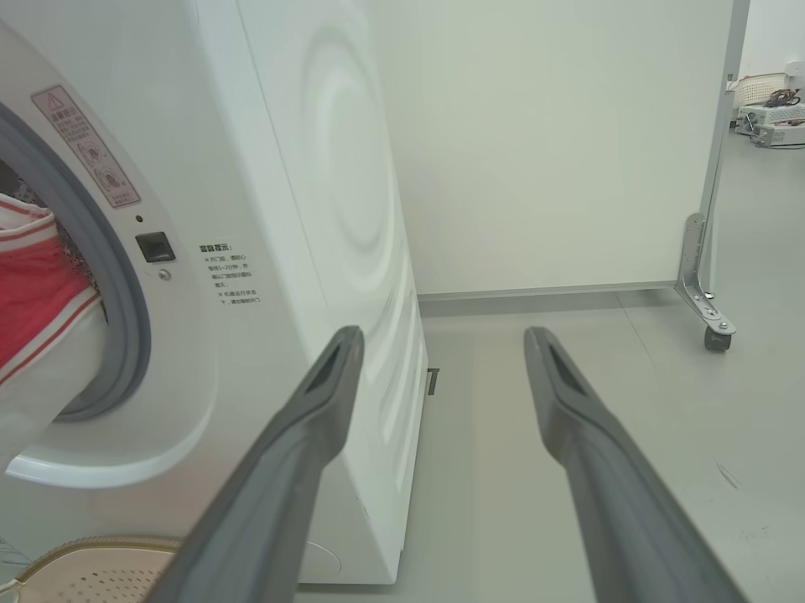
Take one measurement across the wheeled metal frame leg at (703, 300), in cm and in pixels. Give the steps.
Physical size ≈ 26.5 cm
Edges: (685, 232), (716, 350)
Size in pixels = √((716 − 685)² + (350 − 232)²) = 122 px
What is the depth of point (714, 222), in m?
0.867
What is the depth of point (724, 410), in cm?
70.4
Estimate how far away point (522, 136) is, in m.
0.821
